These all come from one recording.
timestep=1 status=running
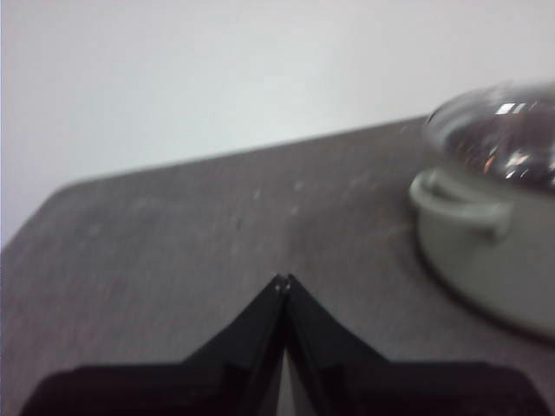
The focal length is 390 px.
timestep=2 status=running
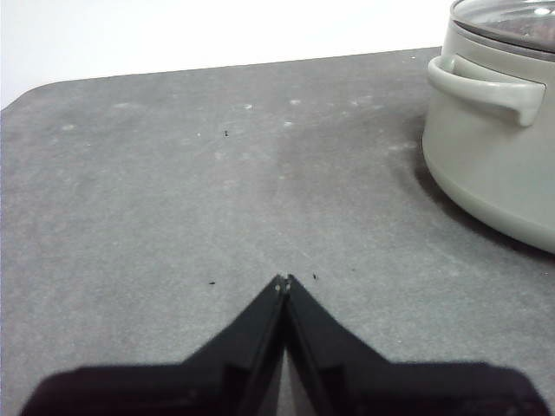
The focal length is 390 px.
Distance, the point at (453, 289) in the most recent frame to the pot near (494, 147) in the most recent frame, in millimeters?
95 millimetres.
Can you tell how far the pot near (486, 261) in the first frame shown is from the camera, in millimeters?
285 millimetres.
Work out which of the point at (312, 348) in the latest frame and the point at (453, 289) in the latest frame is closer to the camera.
The point at (312, 348) in the latest frame.
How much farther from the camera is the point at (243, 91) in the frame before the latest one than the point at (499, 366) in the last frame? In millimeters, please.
507 millimetres.
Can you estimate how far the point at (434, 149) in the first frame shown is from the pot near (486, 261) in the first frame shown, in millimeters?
95 millimetres.
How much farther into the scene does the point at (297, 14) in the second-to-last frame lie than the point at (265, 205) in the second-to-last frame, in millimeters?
105 millimetres.
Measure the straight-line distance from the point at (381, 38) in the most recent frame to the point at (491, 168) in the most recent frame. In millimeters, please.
537 millimetres.
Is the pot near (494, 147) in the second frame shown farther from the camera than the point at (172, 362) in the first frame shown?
No.
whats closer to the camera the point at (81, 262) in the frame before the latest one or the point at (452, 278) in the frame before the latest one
The point at (452, 278) in the frame before the latest one.
